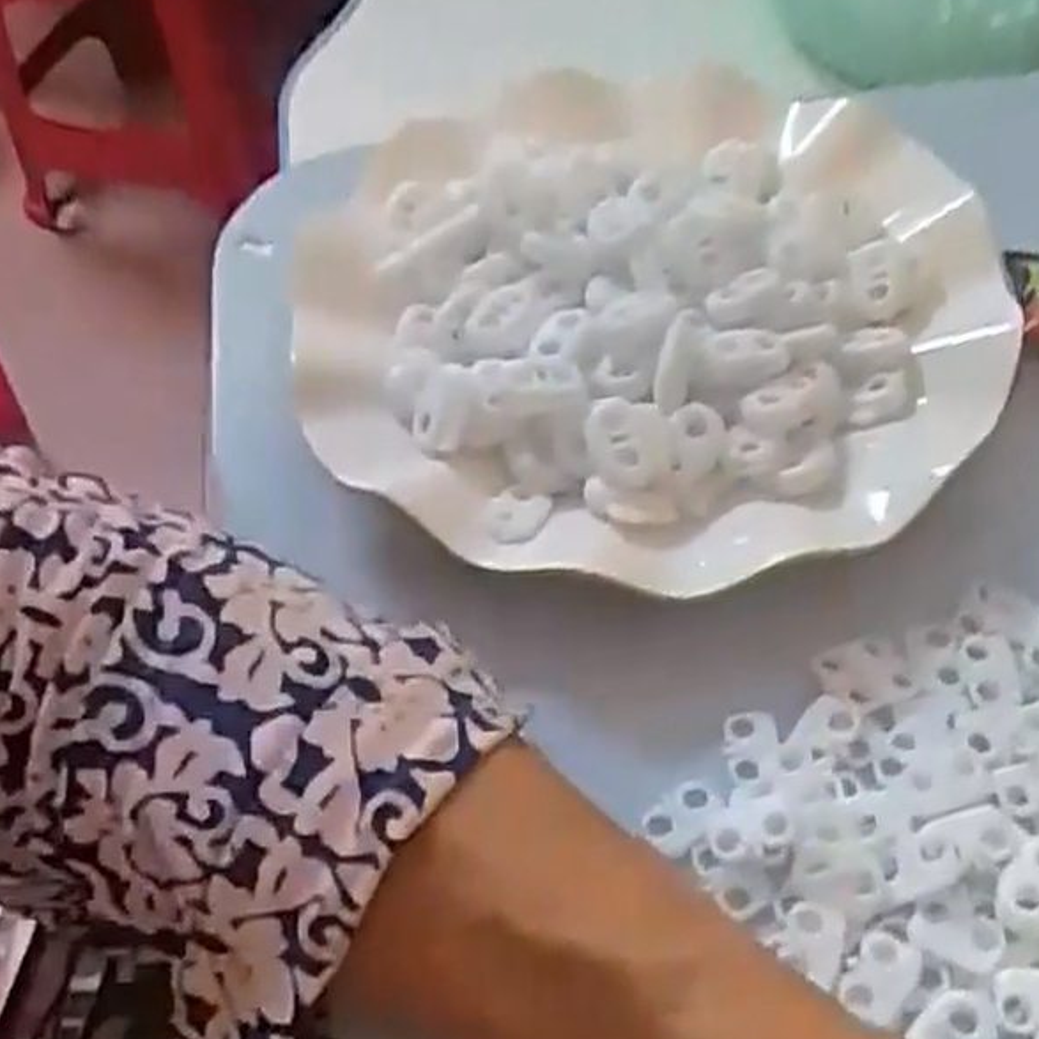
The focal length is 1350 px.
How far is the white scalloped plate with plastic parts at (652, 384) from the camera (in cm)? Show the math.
Endpoints: (292, 333), (1022, 333)
True size ≈ 19.6 cm
Size in the image = 1022 − 292 = 730 px
Distance from the camera = focal length × true size ÷ size in the image = 1350 × 19.6 ÷ 730 = 36.2 cm
